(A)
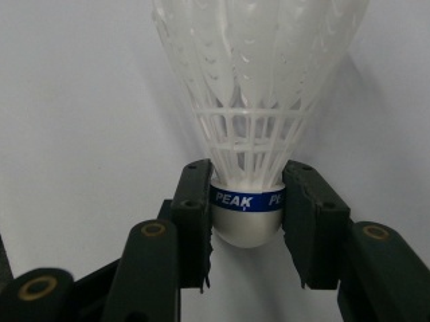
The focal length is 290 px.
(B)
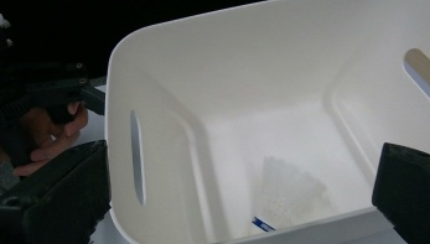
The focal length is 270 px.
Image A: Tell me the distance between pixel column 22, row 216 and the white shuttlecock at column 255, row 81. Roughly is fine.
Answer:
Roughly 5 inches in a straight line.
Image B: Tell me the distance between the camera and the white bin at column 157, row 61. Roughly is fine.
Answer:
10 inches from the camera.
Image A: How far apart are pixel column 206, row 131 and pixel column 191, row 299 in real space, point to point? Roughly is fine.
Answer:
3 inches or so.
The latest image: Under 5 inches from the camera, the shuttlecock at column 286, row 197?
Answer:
No.
